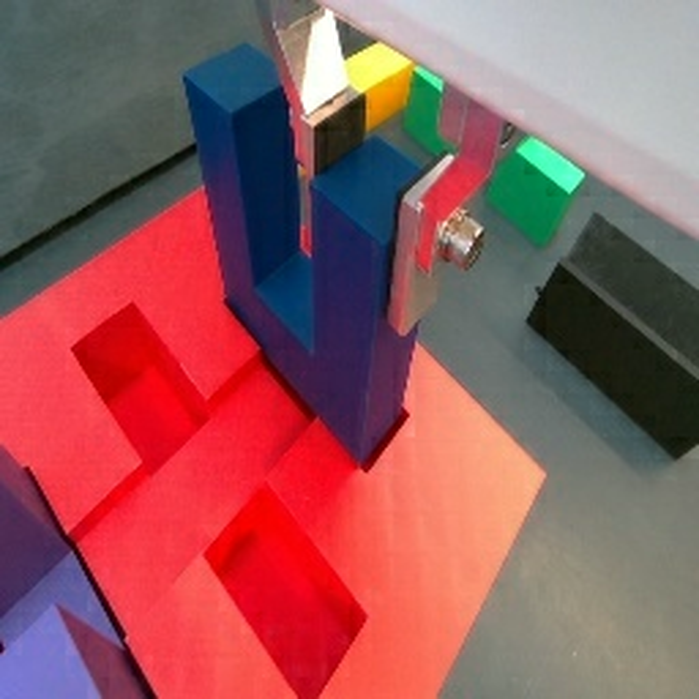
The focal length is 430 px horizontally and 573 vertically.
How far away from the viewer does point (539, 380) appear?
11.82 inches

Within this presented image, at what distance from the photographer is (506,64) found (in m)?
0.069

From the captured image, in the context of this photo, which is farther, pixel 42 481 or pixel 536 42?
pixel 42 481

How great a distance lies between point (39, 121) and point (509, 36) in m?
0.333

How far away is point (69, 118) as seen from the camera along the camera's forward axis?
0.986 feet

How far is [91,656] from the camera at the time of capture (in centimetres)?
11.4

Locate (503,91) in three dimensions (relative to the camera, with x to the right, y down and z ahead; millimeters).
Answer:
(27, -32, 70)

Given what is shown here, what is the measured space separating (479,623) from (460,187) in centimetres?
18.8

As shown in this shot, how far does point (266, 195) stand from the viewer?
0.179m

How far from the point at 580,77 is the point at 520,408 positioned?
0.250 metres

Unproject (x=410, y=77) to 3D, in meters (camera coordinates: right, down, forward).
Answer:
(0.068, -0.202, 0.417)

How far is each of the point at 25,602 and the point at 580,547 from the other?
0.277 m

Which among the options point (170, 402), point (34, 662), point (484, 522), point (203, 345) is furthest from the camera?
point (170, 402)

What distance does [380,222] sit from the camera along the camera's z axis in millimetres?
124

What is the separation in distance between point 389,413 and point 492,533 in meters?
0.062

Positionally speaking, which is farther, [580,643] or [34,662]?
[580,643]

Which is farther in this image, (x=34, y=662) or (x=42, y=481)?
(x=42, y=481)

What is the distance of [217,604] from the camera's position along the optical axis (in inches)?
6.49

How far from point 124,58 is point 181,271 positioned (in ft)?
0.575

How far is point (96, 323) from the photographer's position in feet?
0.700

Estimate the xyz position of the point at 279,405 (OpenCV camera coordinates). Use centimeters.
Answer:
(-3.1, 2.0, 21.7)

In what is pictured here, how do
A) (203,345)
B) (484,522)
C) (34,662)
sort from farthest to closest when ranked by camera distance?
(203,345) → (484,522) → (34,662)

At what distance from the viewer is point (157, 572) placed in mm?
176
